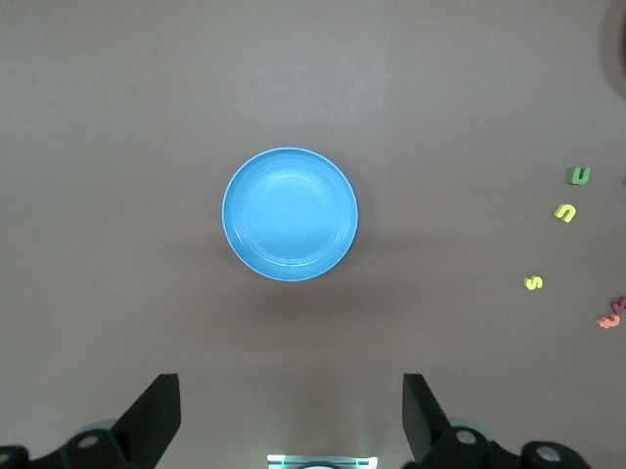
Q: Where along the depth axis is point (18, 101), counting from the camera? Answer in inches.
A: Estimated at 21.2 inches.
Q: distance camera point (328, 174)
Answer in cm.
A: 54.5 centimeters or so.
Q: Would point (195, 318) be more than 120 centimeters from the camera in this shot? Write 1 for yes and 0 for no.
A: 0
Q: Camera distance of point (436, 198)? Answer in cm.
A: About 56.3 centimeters from the camera.
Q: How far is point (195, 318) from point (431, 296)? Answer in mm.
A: Roughly 380 millimeters.
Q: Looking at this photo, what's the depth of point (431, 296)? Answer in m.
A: Point (431, 296) sits about 0.598 meters away.
